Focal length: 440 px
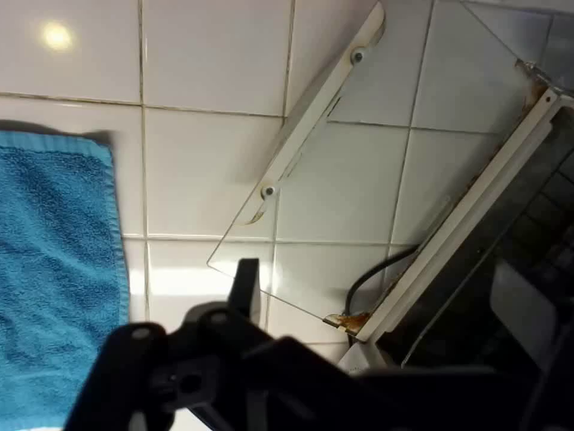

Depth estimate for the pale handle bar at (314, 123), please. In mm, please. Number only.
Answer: 331
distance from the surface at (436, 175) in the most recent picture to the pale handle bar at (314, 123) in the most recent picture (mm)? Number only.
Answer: 141
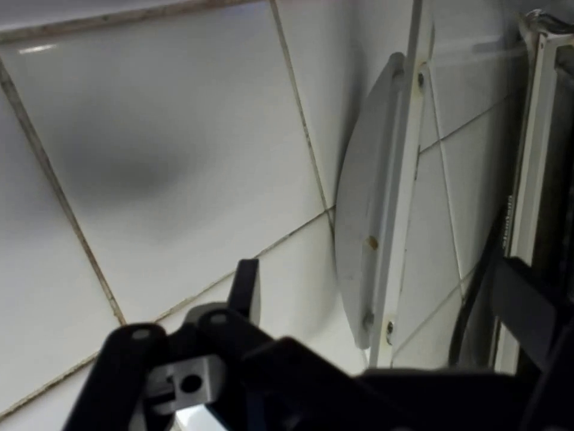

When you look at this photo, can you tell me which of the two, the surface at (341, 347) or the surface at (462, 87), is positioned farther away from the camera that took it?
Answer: surface at (462, 87)
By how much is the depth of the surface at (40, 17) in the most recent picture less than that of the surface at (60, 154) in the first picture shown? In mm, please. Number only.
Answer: 214
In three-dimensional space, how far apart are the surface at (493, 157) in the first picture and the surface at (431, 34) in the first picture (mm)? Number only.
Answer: 116
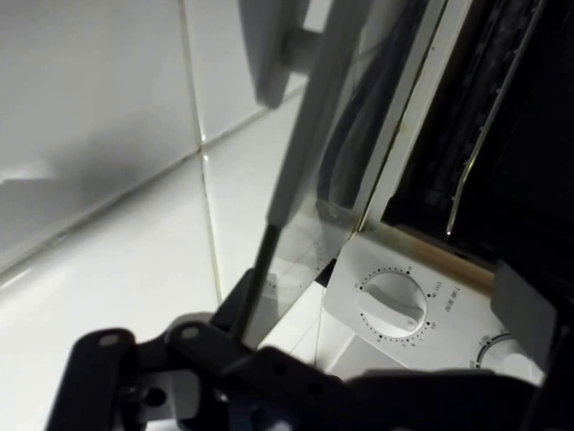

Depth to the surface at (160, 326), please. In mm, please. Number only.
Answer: 185
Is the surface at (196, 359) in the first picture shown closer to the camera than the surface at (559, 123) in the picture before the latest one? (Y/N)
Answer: Y
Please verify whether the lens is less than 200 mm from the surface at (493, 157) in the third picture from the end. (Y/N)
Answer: N
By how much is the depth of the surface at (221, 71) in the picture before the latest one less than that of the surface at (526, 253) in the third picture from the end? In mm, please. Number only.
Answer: 238
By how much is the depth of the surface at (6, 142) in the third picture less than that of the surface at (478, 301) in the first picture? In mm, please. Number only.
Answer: 324
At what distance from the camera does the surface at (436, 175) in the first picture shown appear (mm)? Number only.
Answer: 401
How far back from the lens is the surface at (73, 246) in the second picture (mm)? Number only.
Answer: 147
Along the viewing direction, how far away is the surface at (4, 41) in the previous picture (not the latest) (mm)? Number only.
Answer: 129
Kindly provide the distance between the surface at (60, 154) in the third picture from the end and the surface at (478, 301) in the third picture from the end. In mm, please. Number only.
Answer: 397
